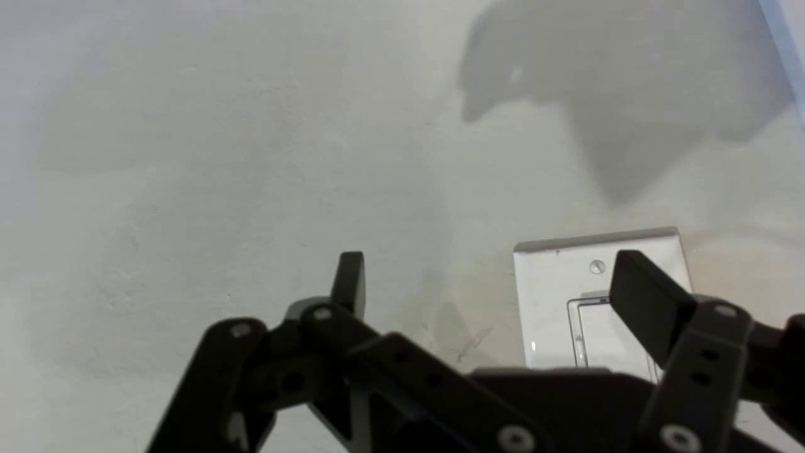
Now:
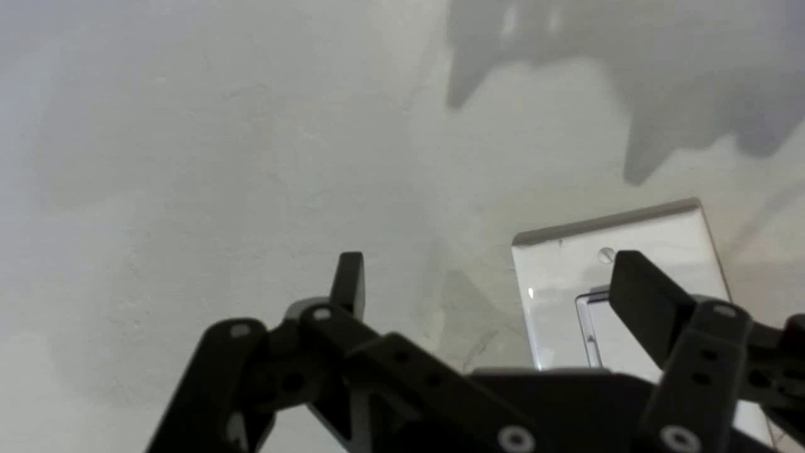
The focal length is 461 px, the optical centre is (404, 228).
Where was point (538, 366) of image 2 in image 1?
[529, 363]
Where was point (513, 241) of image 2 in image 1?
[514, 248]
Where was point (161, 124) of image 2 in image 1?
[184, 109]
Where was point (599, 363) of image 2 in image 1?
[585, 361]
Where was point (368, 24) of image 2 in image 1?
[399, 47]
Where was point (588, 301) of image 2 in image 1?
[579, 304]
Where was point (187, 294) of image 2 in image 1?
[187, 272]
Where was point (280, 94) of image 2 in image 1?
[308, 97]
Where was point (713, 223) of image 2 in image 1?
[688, 248]
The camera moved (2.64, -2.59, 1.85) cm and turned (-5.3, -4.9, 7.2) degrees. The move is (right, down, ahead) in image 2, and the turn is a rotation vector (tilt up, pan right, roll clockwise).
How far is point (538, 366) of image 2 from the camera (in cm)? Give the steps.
In image 1: (529, 363)
Lens distortion: small
Corrected for the turn = (529, 363) rotated by (5.3, 4.9, -7.2) degrees = (583, 302)
Disparity in y = 302 − 366 = -64 px
Pixels from centre = 302 − 228 = 74 px
Depth = (focal length × move down − pixels from centre × move ahead) / disparity = (461 × (-2.59) − 74 × 1.85) / (-64) = (-1193.99 − 136.9) / (-64) = -1330.89 / (-64) = 20.8 cm
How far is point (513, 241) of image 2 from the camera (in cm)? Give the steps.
In image 1: (514, 248)
Lens distortion: small
Corrected for the turn = (514, 248) rotated by (5.3, 4.9, -7.2) degrees = (556, 189)
Disparity in y = 189 − 241 = -52 px
Pixels from centre = 189 − 228 = -39 px
Depth = (focal length × move down − pixels from centre × move ahead) / disparity = (461 × (-2.59) − (-39) × 1.85) / (-52) = (-1193.99 − (-72.15)) / (-52) = -1121.84 / (-52) = 21.6 cm
